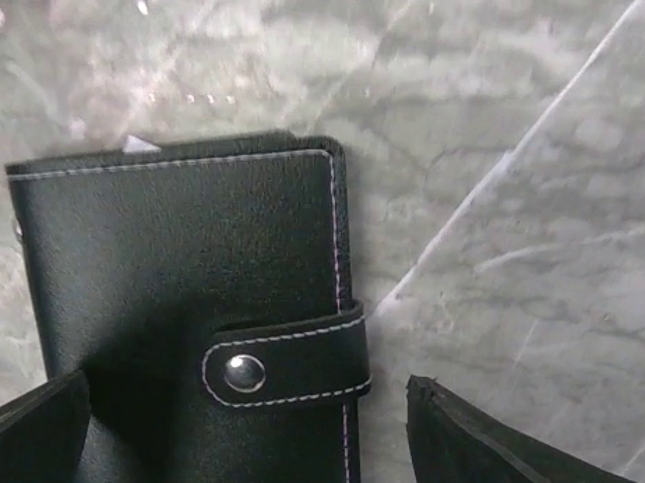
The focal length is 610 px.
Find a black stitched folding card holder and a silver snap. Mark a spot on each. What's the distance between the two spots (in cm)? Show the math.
Black stitched folding card holder: pixel (187, 238), depth ~ 14.0 cm
Silver snap: pixel (245, 376), depth ~ 14.2 cm
Difference across the image ~ 3.5 cm
Depth difference = 14.2 - 14.0 = 0.2 cm
Straight-line distance = sqrt(difference across the image**2 + depth difference**2) = sqrt(3.5**2 + 0.2**2) = 3.5 cm
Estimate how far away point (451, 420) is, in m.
0.113
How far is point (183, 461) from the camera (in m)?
0.157
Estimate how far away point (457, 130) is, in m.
0.141
